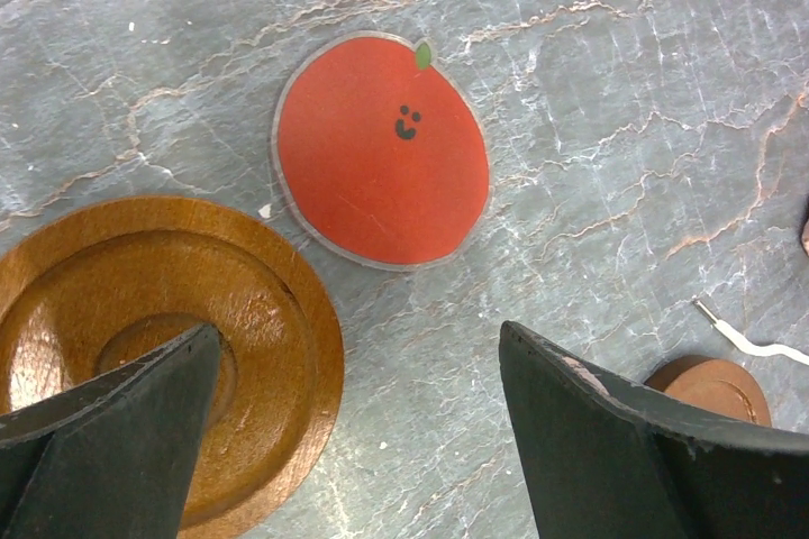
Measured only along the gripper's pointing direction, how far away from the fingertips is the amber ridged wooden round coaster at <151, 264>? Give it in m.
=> Looks like 0.012m.
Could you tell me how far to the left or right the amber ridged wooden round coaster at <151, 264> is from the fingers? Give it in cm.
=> Probably 6.0cm left.
